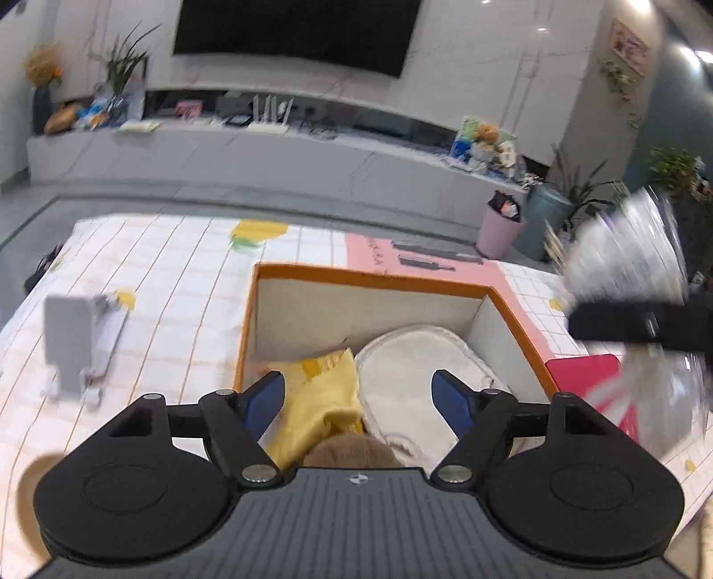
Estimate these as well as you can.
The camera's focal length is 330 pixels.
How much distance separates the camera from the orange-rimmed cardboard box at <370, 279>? It's roughly 267 mm from the lens.
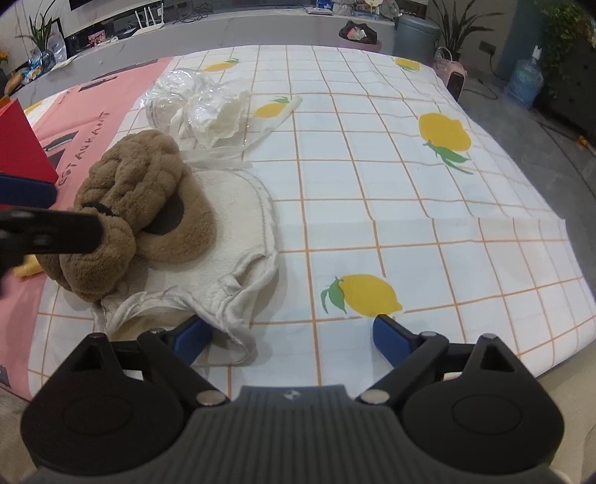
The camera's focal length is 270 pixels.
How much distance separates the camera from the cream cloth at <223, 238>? It's roughly 188 mm from the lens.
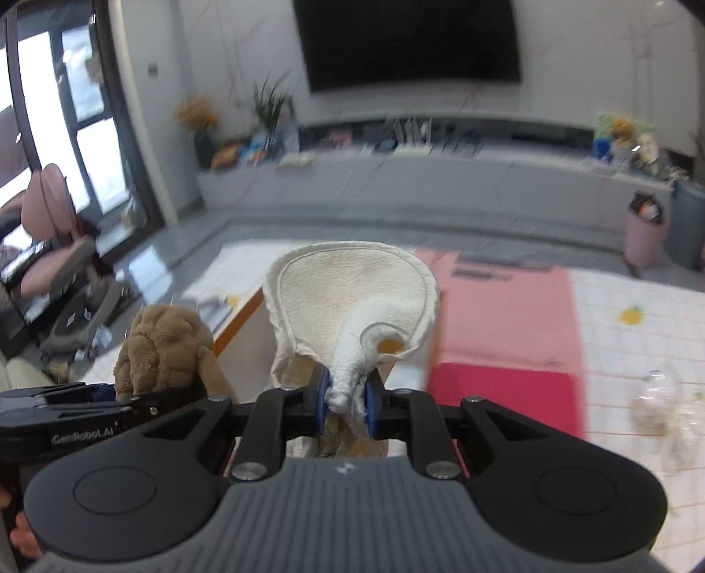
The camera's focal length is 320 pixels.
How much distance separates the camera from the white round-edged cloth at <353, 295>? It's roughly 146 mm from the lens.
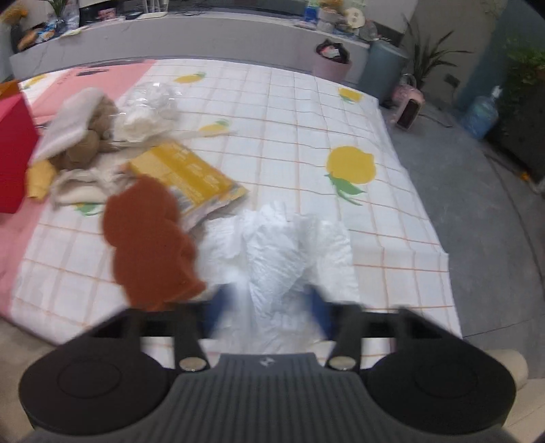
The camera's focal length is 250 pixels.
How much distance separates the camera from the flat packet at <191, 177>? It's roughly 257 mm from the lens.
